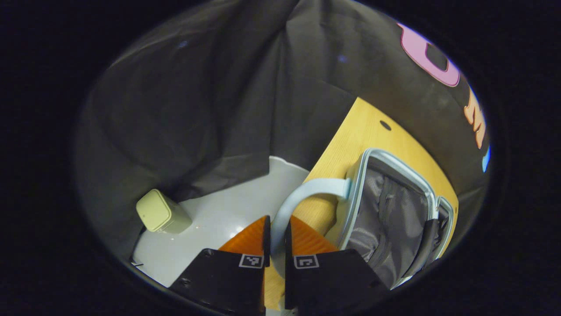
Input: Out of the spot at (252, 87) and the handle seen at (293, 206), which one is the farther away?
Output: the spot at (252, 87)
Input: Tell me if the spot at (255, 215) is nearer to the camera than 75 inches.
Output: yes
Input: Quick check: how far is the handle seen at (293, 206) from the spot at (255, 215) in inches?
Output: 28.9 inches
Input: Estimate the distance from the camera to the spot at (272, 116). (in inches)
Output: 26.7 inches
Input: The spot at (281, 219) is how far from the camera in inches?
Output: 4.6 inches
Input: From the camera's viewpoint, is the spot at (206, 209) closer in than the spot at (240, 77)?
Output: no
